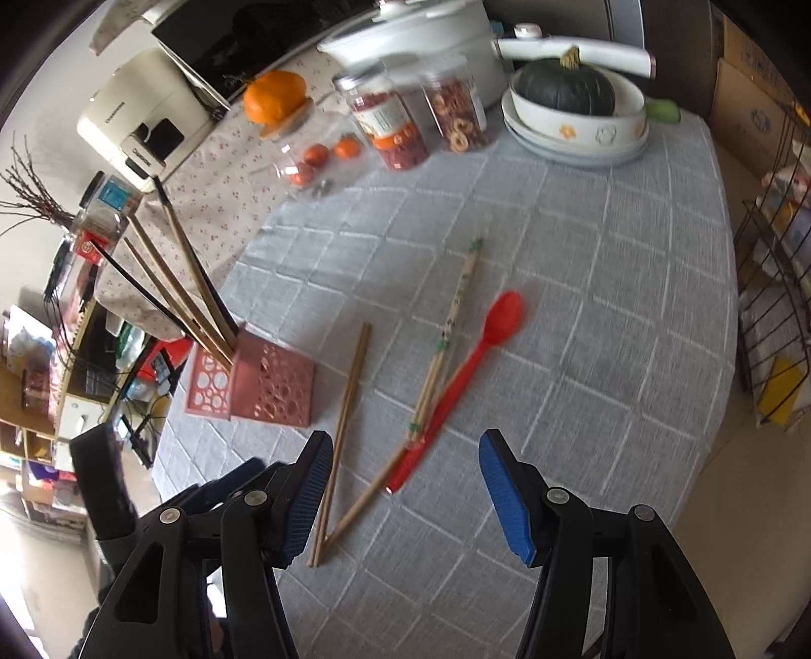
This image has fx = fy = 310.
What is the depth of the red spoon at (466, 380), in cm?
24.6
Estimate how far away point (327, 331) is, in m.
0.309
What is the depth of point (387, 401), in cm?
26.4
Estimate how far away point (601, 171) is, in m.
0.240
